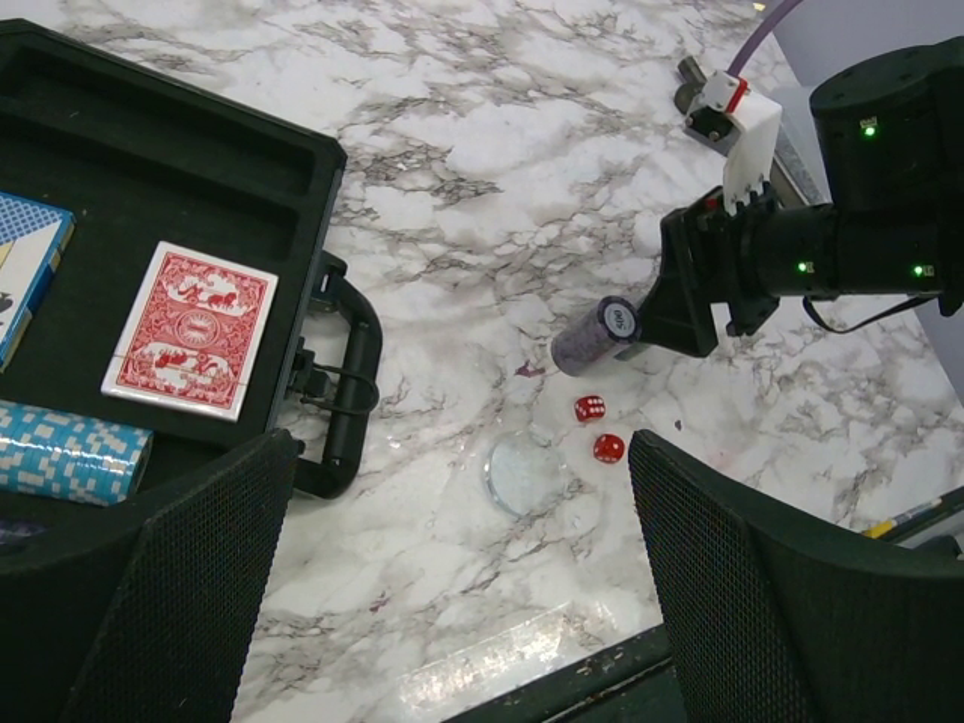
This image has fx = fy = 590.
Prompt: what sideways move puts the gripper in line with the red die @ [610, 448] (centimetres)?
Response: right by 10.2 centimetres

Prompt: Determine the axial distance between the fingertips and the red die @ [610, 448]. Give it in centimetres.
Response: roughly 16.2 centimetres

